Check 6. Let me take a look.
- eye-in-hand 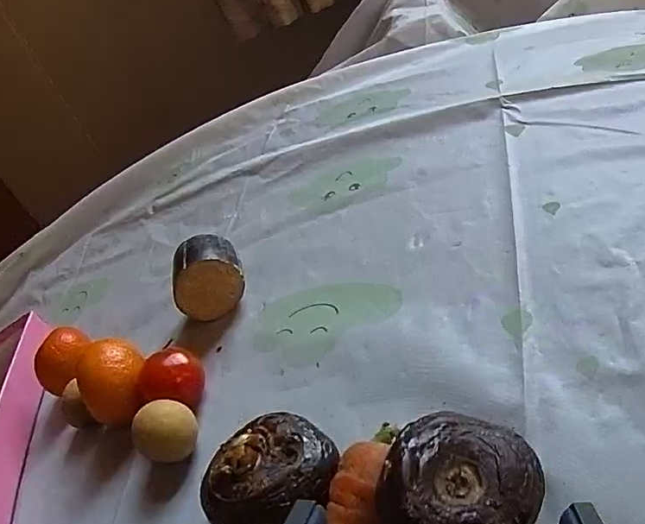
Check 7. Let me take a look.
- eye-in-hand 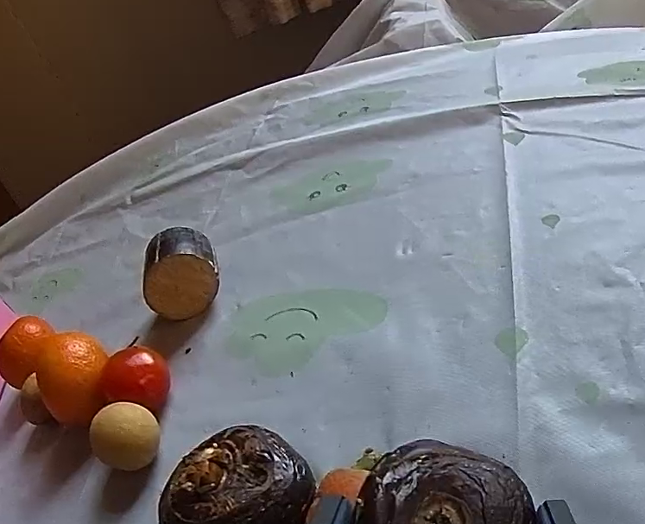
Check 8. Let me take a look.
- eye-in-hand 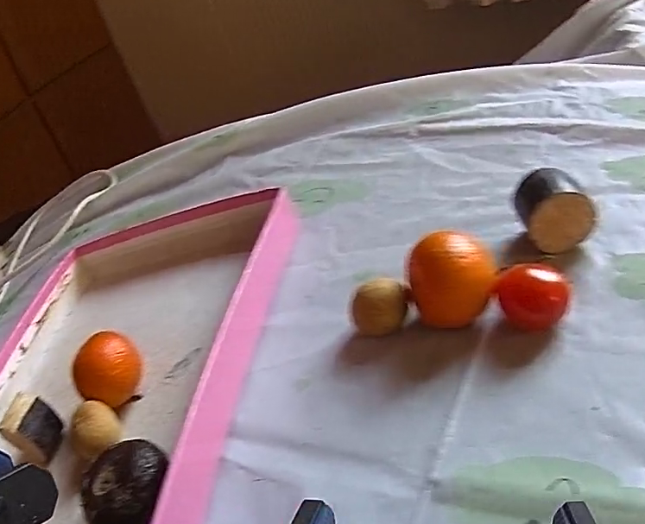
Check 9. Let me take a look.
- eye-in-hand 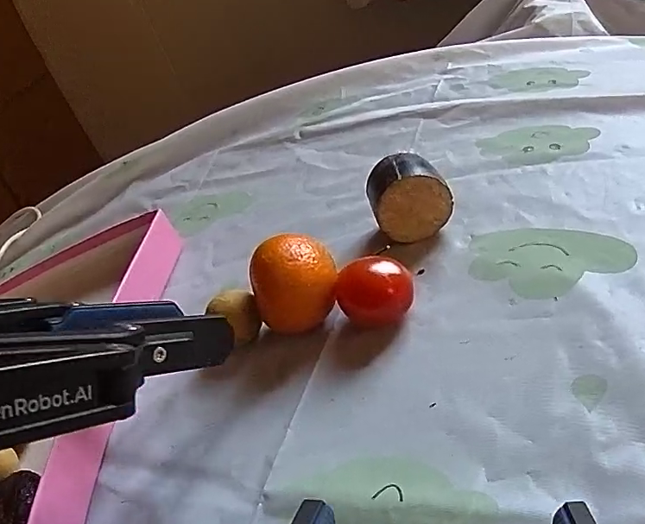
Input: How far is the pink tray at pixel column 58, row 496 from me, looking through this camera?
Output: 18 centimeters
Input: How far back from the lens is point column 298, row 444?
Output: 18 centimeters
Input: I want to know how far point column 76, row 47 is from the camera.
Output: 150 centimeters
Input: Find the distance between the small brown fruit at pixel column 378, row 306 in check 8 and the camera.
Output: 22 centimeters
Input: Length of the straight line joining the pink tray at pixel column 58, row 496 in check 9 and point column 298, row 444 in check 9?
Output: 10 centimeters
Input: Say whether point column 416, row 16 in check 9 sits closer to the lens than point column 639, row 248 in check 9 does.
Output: No
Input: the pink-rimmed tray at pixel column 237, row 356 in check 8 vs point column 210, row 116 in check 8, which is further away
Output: Point column 210, row 116 in check 8
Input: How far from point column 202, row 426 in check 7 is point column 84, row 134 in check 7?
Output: 152 centimeters
